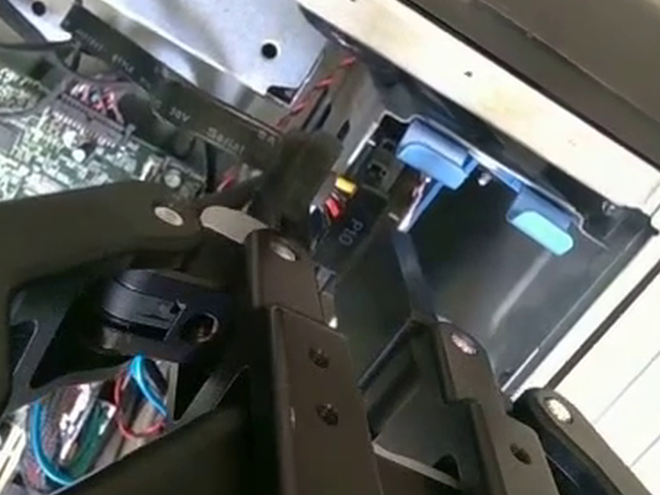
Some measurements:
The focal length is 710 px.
Query: Less than 50 centimetres between the lens and the point at (172,151)? Write 1 for yes and 0 for no.
Result: 1
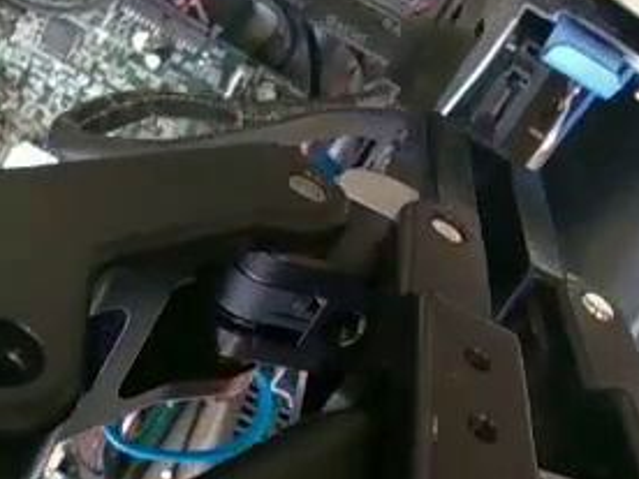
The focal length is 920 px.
Query: Less than 40 centimetres between the lens and the point at (610,75)? Write 1 for yes and 0 for no.
Result: 1
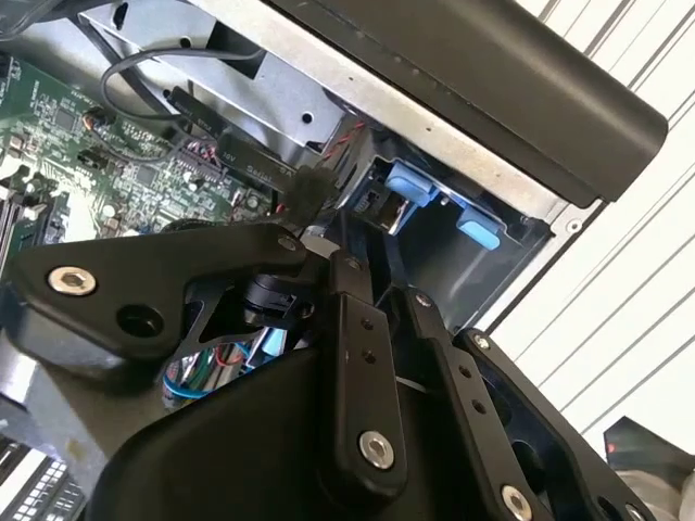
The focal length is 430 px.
Query: Less than 2.9 centimetres between the lens and the point at (81,319)? Write 1 for yes and 0 for no.
Result: 0
